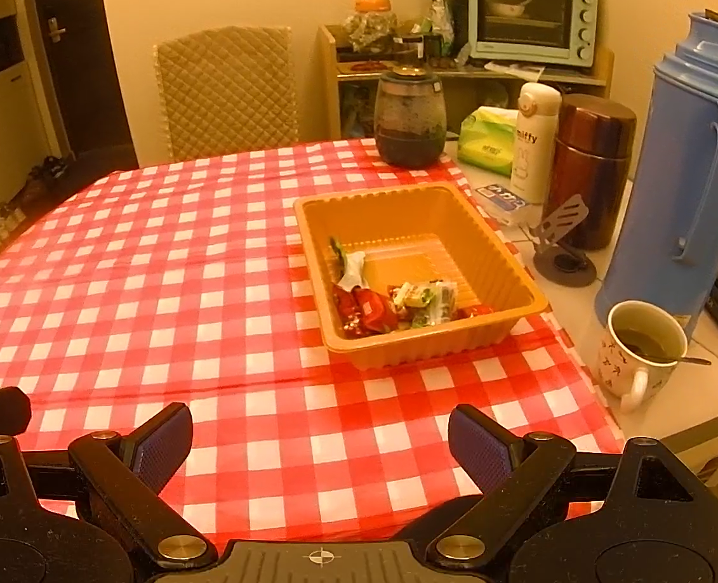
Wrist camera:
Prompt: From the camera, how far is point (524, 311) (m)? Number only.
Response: 0.415

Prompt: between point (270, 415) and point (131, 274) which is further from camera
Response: point (131, 274)

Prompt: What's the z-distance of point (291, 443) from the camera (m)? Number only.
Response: 0.385

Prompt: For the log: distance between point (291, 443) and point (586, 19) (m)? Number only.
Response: 1.493

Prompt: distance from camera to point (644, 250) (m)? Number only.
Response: 0.418

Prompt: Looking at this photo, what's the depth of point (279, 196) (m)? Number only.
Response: 0.727

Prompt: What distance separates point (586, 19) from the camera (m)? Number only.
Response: 1.193

